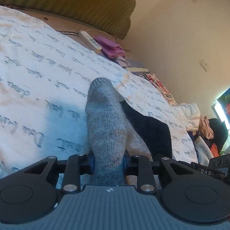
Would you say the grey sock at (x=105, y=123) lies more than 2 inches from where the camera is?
Yes.
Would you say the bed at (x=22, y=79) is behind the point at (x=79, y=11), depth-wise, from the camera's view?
No.
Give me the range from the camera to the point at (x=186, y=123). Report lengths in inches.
Approximately 28.3 inches.
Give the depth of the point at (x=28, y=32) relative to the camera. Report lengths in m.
Approximately 0.272 metres.
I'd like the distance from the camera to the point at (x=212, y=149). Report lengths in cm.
Approximately 80.3 centimetres.
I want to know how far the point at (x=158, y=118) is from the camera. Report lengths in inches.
Approximately 20.6 inches.
